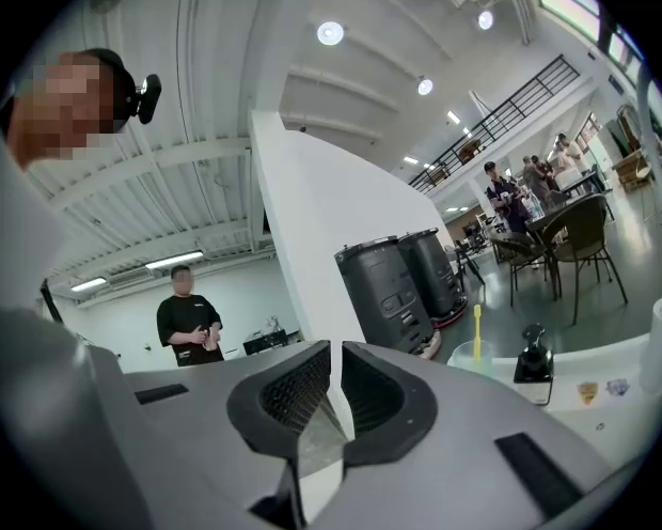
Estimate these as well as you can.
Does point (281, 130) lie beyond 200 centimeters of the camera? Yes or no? no
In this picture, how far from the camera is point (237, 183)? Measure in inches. 76.0 inches
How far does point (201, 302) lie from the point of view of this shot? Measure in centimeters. 125.2 centimeters
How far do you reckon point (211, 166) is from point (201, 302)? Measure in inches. 61.5 inches
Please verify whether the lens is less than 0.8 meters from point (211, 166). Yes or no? no
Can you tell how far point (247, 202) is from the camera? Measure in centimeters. 223.4 centimeters
